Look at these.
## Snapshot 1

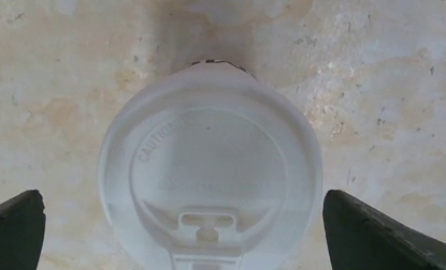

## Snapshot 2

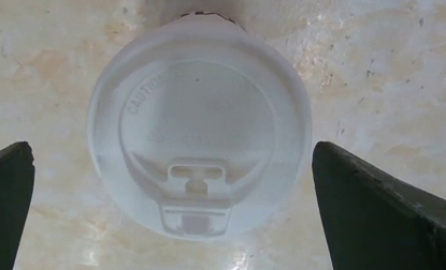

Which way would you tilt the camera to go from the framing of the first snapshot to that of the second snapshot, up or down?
Down.
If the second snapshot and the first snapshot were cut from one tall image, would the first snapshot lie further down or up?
Up.
